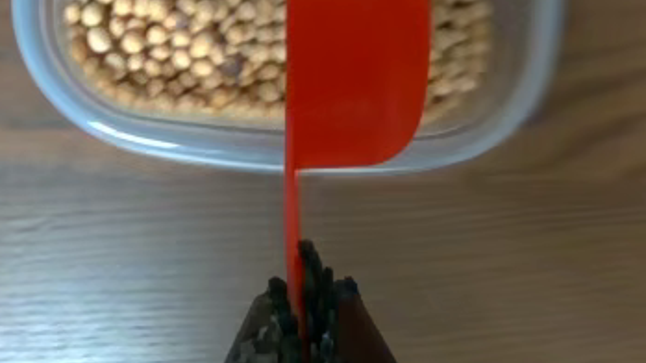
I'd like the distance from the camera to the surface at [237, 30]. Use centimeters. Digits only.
18.7
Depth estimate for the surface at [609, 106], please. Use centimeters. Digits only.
28.1
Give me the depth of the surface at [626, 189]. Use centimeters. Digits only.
29.1
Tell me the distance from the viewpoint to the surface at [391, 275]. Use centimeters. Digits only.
27.1
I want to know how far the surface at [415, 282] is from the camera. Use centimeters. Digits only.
27.4
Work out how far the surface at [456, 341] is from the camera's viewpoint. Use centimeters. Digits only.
28.4
